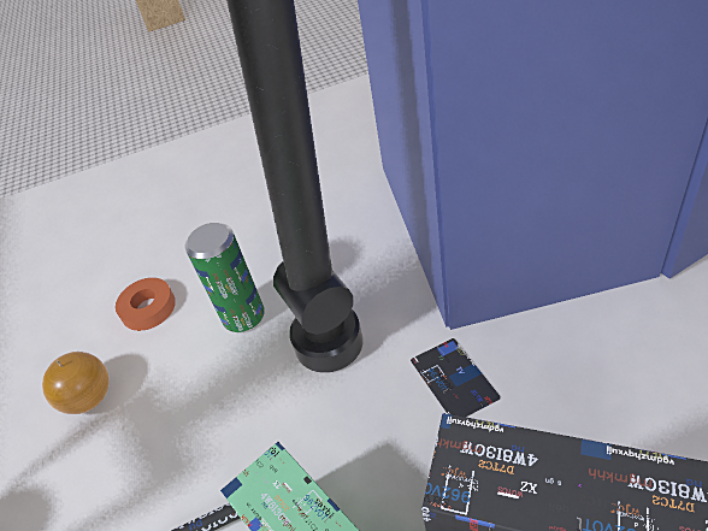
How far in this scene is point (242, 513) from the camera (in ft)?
1.544

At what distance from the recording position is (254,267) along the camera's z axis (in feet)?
2.583

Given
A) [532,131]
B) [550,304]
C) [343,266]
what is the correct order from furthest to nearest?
[343,266] > [550,304] > [532,131]

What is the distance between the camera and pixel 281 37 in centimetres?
41.9

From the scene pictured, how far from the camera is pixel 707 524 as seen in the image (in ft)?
1.025

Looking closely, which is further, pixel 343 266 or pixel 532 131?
pixel 343 266

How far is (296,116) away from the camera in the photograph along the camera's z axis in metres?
0.462

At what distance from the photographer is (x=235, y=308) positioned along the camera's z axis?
0.682 metres

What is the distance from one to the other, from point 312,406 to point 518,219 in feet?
0.903

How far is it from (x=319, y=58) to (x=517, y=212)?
2362 mm

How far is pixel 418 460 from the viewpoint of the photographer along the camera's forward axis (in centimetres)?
57.9

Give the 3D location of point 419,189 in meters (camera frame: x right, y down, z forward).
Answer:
(0.064, -0.075, 0.619)

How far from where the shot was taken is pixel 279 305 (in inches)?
29.02

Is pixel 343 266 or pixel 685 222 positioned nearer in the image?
pixel 685 222

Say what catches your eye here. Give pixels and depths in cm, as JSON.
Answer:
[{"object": "can", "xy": [225, 276], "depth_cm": 64.5}, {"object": "card", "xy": [454, 379], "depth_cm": 63.1}]

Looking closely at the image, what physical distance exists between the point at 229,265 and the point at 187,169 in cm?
38.0

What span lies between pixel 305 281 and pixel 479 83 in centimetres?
23.2

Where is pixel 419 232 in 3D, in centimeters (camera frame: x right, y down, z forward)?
(7.2, -3.6, 69.3)
